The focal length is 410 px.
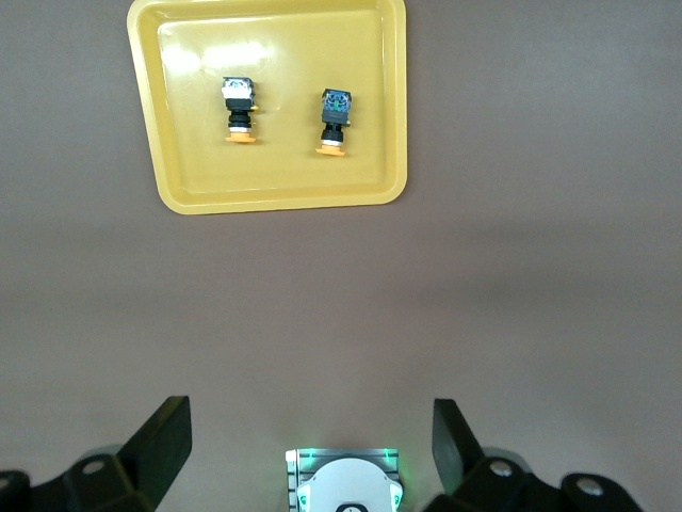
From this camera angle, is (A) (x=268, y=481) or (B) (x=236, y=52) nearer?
(B) (x=236, y=52)

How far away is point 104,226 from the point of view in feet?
1.95

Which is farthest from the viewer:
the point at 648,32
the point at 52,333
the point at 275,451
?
the point at 275,451

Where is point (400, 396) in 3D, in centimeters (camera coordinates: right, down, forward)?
(9.4, 23.0, 68.3)

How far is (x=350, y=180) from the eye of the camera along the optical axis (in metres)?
0.58

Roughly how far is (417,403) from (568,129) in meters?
0.47

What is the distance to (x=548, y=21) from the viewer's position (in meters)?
0.52

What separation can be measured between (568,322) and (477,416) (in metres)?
0.21

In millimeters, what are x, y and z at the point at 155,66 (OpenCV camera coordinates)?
(-241, -244, 522)

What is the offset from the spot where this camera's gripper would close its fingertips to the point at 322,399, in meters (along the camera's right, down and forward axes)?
(-0.025, 0.175, 0.519)

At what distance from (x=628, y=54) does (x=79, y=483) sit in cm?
68.7

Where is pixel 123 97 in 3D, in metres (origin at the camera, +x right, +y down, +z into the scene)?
(-0.292, -0.212, 0.542)

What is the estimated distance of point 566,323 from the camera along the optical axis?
25.36 inches

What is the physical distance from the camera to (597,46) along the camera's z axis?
0.53 metres

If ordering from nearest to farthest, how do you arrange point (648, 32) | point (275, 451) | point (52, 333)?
1. point (648, 32)
2. point (52, 333)
3. point (275, 451)

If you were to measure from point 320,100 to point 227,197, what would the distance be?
18.3 cm

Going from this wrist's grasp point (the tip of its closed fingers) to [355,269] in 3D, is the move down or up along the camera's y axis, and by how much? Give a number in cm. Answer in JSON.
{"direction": "up", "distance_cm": 4.2}

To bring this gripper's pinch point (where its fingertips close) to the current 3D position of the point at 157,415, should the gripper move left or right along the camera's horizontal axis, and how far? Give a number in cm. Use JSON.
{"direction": "left", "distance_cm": 5.0}

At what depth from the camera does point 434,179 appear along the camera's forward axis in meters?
0.58

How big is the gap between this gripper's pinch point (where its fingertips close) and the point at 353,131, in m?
0.46

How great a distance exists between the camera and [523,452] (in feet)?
2.35

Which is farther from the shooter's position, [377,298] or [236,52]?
[377,298]

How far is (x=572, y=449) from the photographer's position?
71.6 centimetres

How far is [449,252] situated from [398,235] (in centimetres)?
8.1

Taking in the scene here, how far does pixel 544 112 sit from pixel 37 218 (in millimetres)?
725

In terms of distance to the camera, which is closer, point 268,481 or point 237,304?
point 237,304

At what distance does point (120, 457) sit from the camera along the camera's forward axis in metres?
0.11
